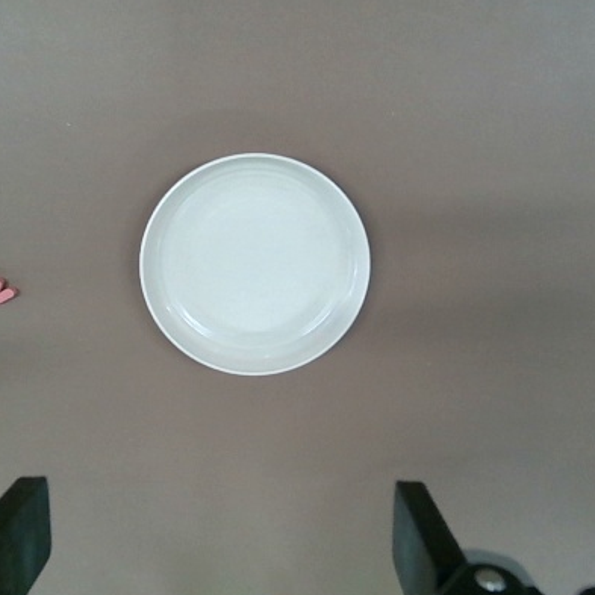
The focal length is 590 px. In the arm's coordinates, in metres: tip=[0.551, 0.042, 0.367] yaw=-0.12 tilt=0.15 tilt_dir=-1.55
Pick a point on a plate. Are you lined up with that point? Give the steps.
Plate: pixel (253, 247)
Spot straight below the gripper: (239, 238)
Offset right in the image ≈ 0.012 m
Offset up in the image ≈ -0.009 m
Image right, in the arm's axes = (cos(yaw), sin(yaw)) = (cos(-0.12), sin(-0.12)) = (0.993, -0.120)
Image up, in the arm's axes = (-sin(yaw), cos(yaw)) = (0.120, 0.993)
Move = offset right × image right + offset up × image up = 0.012 × (0.993, -0.120) + (-0.009) × (0.120, 0.993) = (0.011, -0.010) m
Goal = tip + move = (0.551, 0.042) + (0.011, -0.010) = (0.562, 0.032) m
Distance to move = √(0.011² + (-0.010)²) = 0.015 m
Lined up (within 0.02 m)? 0.015 < 0.02, so yes
